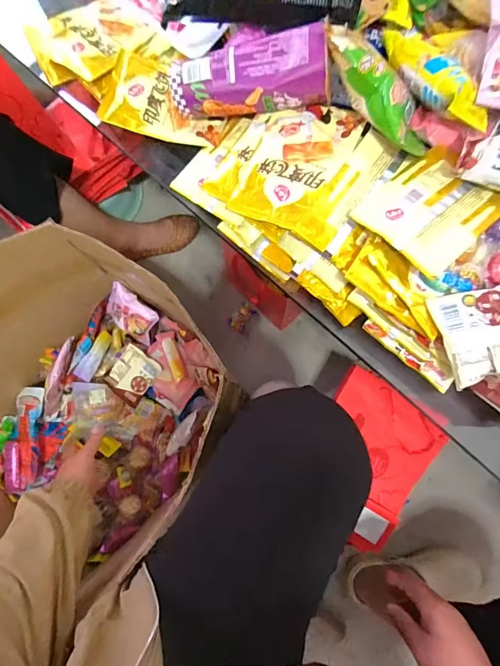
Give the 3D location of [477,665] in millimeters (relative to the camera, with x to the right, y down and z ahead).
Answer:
(237, 347, 379)

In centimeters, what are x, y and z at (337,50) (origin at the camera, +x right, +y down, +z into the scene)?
(8.4, -27.0, 34.7)

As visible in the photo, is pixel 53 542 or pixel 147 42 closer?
pixel 53 542

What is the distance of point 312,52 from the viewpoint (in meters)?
0.362

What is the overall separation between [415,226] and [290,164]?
0.484ft

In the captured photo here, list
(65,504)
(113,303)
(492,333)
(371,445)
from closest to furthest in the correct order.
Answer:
(492,333)
(65,504)
(371,445)
(113,303)

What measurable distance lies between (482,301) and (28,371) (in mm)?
799

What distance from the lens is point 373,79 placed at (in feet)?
1.157

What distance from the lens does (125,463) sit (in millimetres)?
712

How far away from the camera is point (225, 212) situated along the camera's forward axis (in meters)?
0.408

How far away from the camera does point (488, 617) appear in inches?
25.11

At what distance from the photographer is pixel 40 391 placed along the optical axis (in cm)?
69.0

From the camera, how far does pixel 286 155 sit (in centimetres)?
39.6

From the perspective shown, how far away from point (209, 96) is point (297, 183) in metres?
0.142

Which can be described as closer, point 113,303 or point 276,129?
point 276,129

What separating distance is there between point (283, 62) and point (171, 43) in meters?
0.188

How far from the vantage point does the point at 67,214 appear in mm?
690

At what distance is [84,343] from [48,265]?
0.185 meters

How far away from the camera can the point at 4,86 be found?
60.2cm

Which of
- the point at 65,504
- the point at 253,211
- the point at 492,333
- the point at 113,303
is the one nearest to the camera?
the point at 492,333

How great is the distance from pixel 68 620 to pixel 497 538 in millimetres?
803

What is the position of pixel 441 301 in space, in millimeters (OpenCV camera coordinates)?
(185, -30, 351)

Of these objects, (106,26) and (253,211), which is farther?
(106,26)
